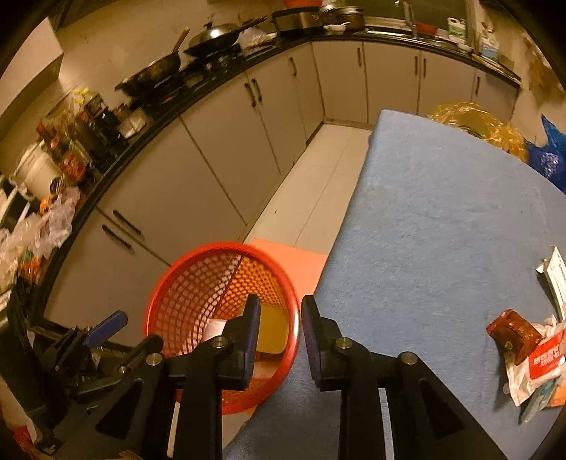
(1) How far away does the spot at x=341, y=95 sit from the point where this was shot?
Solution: The spot at x=341, y=95 sits about 49.9in away.
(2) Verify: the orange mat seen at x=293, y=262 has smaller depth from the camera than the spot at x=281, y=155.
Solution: Yep.
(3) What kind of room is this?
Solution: A kitchen
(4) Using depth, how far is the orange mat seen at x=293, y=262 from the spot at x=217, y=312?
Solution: They're about 7.1in apart.
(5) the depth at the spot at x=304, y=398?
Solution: Estimated at 6.4in.
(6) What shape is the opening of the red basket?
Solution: Its opening is round.
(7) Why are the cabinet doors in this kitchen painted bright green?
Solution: The cabinet doors aren't green; they are a pale beige or off-white.
